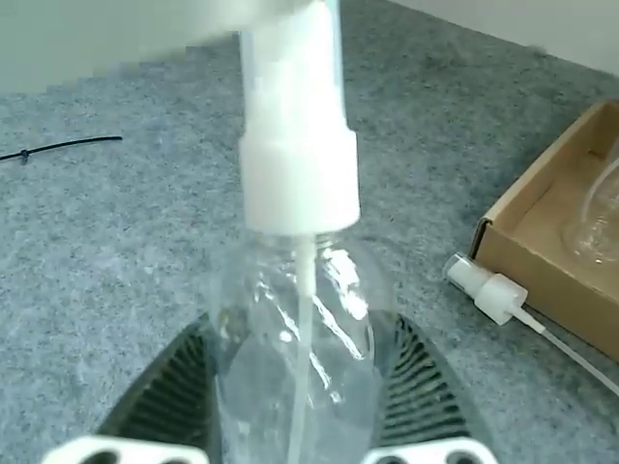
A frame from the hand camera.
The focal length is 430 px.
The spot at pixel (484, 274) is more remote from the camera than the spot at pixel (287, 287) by 0.13 m.
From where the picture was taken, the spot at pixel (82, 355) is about 0.23 m away.
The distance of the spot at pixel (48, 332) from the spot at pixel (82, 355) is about 0.03 m.
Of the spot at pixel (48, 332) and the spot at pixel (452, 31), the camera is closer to the spot at pixel (48, 332).
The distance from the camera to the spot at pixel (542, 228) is 0.27 m.
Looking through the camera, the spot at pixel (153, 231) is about 0.29 m away.
